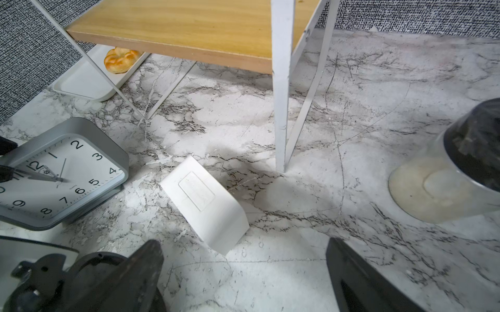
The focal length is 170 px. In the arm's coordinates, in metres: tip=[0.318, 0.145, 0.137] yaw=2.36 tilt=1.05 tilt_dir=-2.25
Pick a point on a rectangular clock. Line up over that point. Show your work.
Rectangular clock: pixel (81, 167)
Going straight down, the gripper lands at: (264, 263)
Offset right in the image ≈ -0.224 m
Offset up in the image ≈ 0.096 m
Image right, in the arm's axes = (cos(yaw), sin(yaw)) = (cos(2.36), sin(2.36)) = (-0.710, 0.704)
Image up, in the arm's axes = (-sin(yaw), cos(yaw)) = (-0.704, -0.710)
Move = offset right · image right + offset up · image up = -0.224 · (-0.710, 0.704) + 0.096 · (-0.704, -0.710) = (0.091, -0.226) m
Goal = tip + move = (0.318, 0.145) + (0.091, -0.226) = (0.409, -0.081) m
Length of the move = √(0.091² + (-0.226)²) = 0.244 m
Already lined up (within 0.02 m)? 0.244 ≥ 0.02, so no
